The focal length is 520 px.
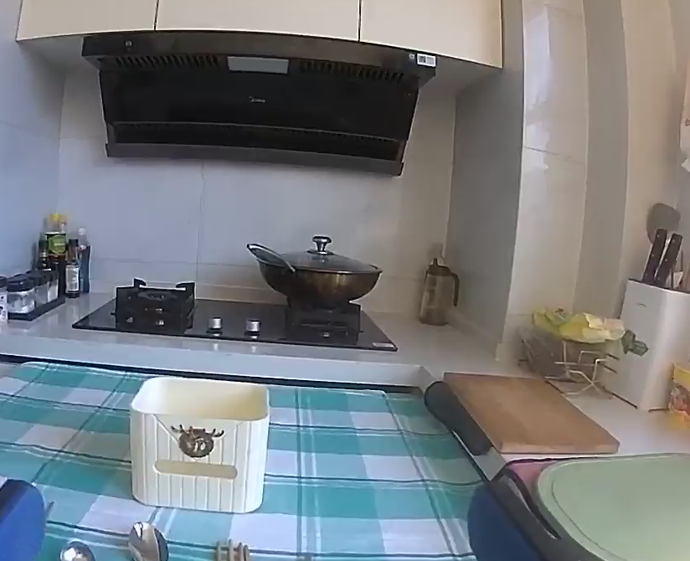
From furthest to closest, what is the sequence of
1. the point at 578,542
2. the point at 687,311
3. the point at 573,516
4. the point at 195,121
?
the point at 195,121 → the point at 687,311 → the point at 573,516 → the point at 578,542

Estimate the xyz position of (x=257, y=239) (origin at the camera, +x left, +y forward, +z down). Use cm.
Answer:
(26.5, 155.9, -12.8)

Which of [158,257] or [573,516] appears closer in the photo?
[573,516]

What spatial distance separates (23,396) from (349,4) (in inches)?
44.51

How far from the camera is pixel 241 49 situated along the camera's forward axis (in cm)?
113.4

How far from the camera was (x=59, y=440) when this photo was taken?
2.117 feet

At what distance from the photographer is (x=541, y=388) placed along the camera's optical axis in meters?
0.923

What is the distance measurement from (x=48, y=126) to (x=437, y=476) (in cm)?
140.1

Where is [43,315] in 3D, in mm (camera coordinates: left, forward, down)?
(738, 1114, 75)

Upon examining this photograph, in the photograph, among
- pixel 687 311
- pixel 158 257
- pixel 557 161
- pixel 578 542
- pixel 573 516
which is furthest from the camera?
pixel 158 257

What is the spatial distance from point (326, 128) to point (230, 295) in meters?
0.586

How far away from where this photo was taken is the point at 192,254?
1.534m

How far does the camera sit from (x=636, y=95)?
3.230 ft

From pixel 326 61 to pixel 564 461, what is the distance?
1.004m

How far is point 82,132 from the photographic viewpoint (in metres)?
1.424

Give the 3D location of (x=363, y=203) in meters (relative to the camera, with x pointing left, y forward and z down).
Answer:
(-0.062, 1.595, -0.238)

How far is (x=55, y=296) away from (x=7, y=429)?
0.687 meters

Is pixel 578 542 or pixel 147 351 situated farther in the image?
pixel 147 351

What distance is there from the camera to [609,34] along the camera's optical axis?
1020mm

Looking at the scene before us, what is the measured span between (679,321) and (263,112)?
1.149 m

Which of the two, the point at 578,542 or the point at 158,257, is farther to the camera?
the point at 158,257

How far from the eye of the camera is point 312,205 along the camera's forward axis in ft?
5.157

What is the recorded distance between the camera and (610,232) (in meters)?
1.069
